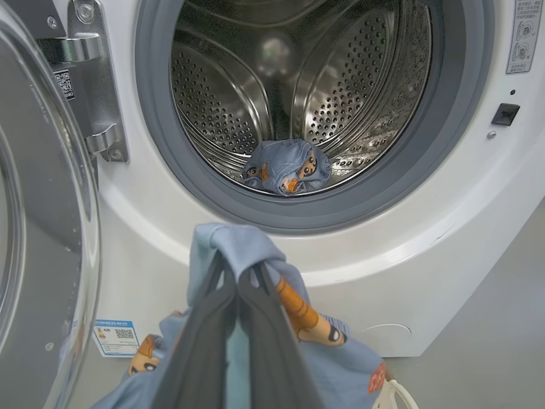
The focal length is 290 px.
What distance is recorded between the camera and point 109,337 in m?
0.418

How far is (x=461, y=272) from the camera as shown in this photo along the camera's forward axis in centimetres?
40.5

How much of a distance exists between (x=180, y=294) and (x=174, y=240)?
0.087 meters

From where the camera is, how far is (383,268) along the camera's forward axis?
38.7cm

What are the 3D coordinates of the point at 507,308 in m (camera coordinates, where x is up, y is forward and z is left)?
(-0.233, 0.680, -0.528)

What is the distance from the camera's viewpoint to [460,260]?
0.391 m

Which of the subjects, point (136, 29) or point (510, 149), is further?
point (510, 149)

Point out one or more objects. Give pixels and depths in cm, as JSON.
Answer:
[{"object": "door hinge", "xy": [96, 83], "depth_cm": 20.8}, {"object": "steel drum", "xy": [293, 72], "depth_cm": 54.3}]

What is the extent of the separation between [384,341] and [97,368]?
1.570ft

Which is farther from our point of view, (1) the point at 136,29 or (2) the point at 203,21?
(2) the point at 203,21

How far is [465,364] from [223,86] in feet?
2.239

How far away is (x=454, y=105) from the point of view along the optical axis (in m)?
0.285

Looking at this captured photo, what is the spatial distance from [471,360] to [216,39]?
2.448ft

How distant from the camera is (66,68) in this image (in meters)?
0.187

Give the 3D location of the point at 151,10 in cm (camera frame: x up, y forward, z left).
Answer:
(14.5, 20.1, 9.0)

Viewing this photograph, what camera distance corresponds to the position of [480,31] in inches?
9.51

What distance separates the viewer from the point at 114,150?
10.00 inches

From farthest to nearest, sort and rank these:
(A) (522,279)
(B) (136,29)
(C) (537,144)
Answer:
(A) (522,279) → (C) (537,144) → (B) (136,29)
